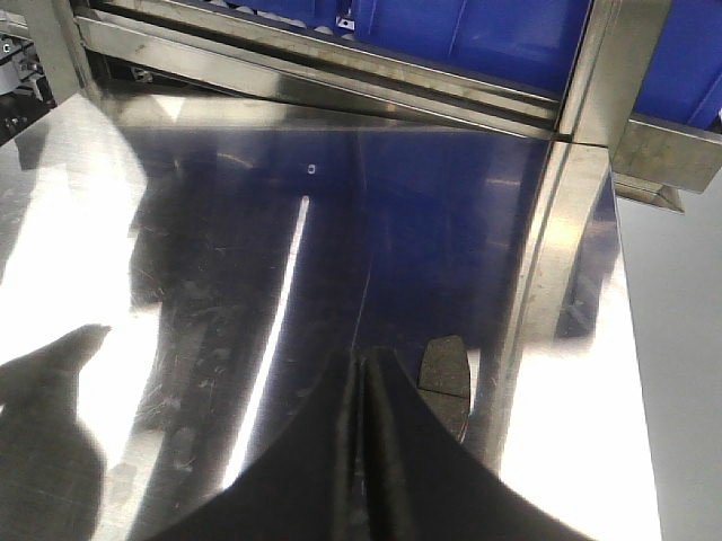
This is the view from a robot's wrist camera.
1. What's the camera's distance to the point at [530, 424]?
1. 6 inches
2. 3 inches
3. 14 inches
3
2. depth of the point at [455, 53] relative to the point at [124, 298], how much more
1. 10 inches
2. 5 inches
1
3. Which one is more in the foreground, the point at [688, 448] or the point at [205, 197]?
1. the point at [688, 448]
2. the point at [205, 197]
2
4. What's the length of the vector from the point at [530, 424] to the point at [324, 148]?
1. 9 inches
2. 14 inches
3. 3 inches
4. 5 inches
2
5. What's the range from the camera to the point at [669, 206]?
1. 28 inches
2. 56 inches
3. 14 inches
1
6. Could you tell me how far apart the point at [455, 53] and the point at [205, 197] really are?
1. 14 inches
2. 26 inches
1
